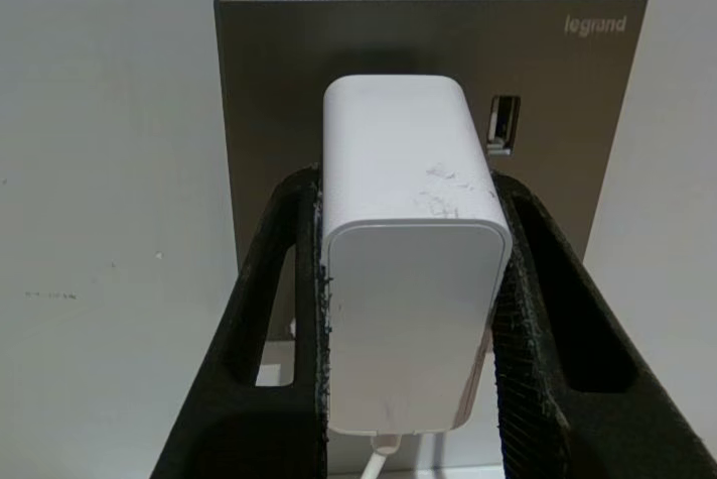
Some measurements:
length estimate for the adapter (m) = 0.076
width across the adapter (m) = 0.032
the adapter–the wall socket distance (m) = 0.056
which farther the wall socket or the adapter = wall socket
